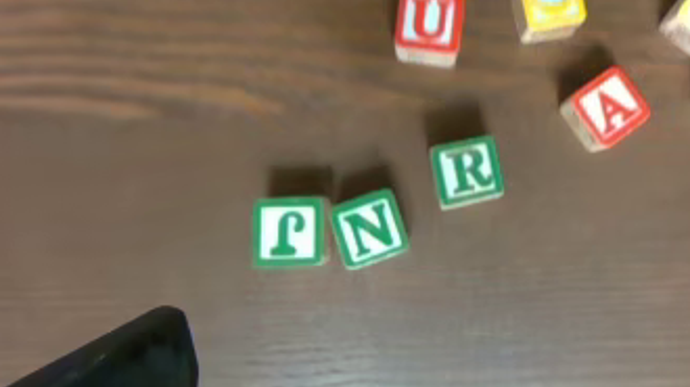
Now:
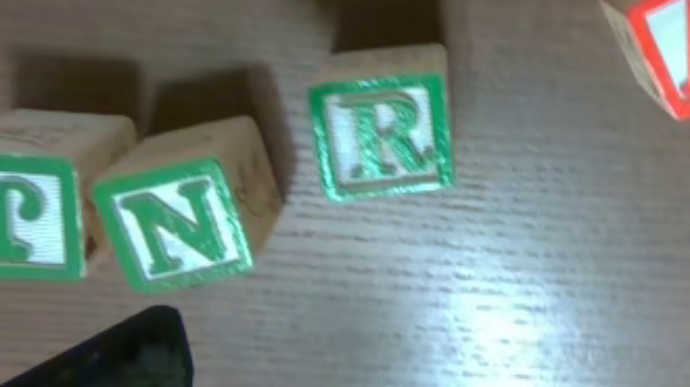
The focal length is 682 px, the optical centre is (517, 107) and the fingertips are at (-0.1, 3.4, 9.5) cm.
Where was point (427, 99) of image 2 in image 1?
[486, 150]
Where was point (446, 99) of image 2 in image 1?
[495, 148]
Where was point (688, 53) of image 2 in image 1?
[603, 115]
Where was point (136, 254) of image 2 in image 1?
[350, 246]
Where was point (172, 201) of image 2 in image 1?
[367, 216]
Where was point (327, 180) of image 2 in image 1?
[440, 198]
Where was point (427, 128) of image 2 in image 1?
[487, 165]
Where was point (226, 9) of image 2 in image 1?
[377, 136]
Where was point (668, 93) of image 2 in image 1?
[597, 136]
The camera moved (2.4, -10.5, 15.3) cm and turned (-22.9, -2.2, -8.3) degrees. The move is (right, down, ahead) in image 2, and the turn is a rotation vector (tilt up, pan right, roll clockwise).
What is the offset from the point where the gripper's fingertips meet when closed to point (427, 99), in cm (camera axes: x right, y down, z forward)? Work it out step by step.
Match in image 1: (486, 150)
Lens distortion: small
Corrected for the turn = (486, 150) rotated by (22.9, 2.2, 8.3) degrees = (526, -134)
Disparity in y = -134 − 99 = -233 px
Pixels from centre = -134 − 107 = -241 px
Depth = (focal length × move down − pixels from centre × move ahead) ÷ disparity = (682 × (-10.5) − (-241) × 15.3) ÷ (-233) = (-7161 − (-3687.3)) ÷ (-233) = -3473.7 ÷ (-233) = 14.9 cm
Right of the camera = (x − centre x) × depth ÷ focal length = (427 − 517) × 14.9 ÷ 682 = -2.0 cm
Down from the camera = (y − centre y) × depth ÷ focal length = (99 − 107) × 14.9 ÷ 682 = -0.2 cm
Offset = (right, down, depth) − fingertips = (-2.0, -0.2, 14.9) − (-0.1, 3.4, 9.5) = (-1.9, -3.6, 5.4) cm
Is that point where the fingertips would close? no
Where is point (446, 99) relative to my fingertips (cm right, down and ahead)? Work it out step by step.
Match in image 1: (495, 148)
Lens distortion: small
Corrected for the turn = (495, 148) rotated by (22.9, 2.2, 8.3) degrees = (536, -135)
Disparity in y = -135 − 99 = -234 px
Pixels from centre = -135 − 107 = -242 px
Depth = (focal length × move down − pixels from centre × move ahead) ÷ disparity = (682 × (-10.5) − (-242) × 15.3) ÷ (-234) = (-7161 − (-3702.6)) ÷ (-234) = -3458.4 ÷ (-234) = 14.8 cm
Right of the camera = (x − centre x) × depth ÷ focal length = (446 − 517) × 14.8 ÷ 682 = -1.5 cm
Down from the camera = (y − centre y) × depth ÷ focal length = (99 − 107) × 14.8 ÷ 682 = -0.2 cm
Offset = (right, down, depth) − fingertips = (-1.5, -0.2, 14.8) − (-0.1, 3.4, 9.5) = (-1.4, -3.6, 5.3) cm
Is that point where the fingertips would close? no
